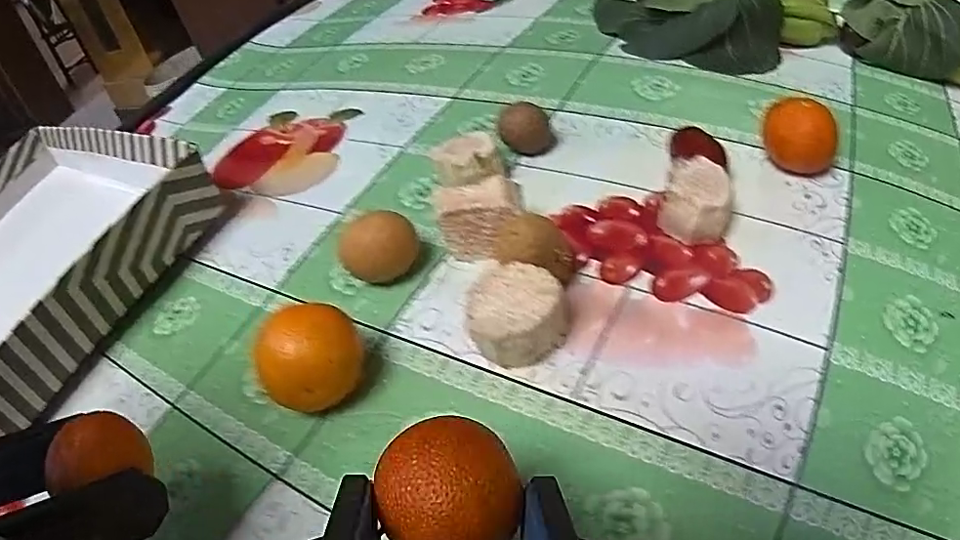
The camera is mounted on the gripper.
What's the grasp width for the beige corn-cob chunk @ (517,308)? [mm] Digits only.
30
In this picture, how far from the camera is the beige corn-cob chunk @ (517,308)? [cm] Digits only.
17.2
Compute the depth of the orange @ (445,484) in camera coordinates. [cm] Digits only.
11.1
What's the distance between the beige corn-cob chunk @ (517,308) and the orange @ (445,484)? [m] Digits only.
0.074
